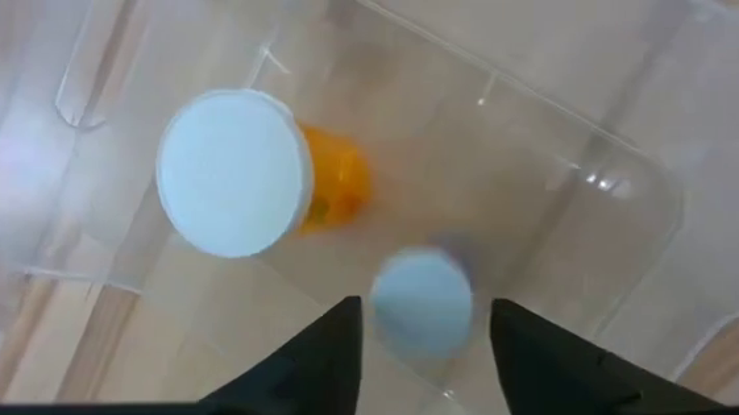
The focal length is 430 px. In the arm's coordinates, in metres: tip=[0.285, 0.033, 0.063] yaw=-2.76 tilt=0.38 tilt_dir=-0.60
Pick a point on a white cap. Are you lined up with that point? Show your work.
White cap: at (235, 165)
Spot straight below the gripper: (429, 315)
Error right in the image: about -0.049 m
Error up in the image: about 0.039 m
Image right, in the arm's axes = (cos(yaw), sin(yaw)) = (cos(-2.76), sin(-2.76)) = (-0.928, -0.372)
Image up, in the arm's axes = (-sin(yaw), cos(yaw)) = (0.372, -0.928)
Move = error right * image right + error up * image up = -0.049 * (-0.928, -0.372) + 0.039 * (0.372, -0.928) = (0.060, -0.018) m
Goal = tip + move = (0.285, 0.033) + (0.060, -0.018) = (0.345, 0.015) m
Length of the move = sqrt(0.060^2 + (-0.018)^2) = 0.063 m
Lined up (within 0.02 m)? 0.063 >= 0.02, so no
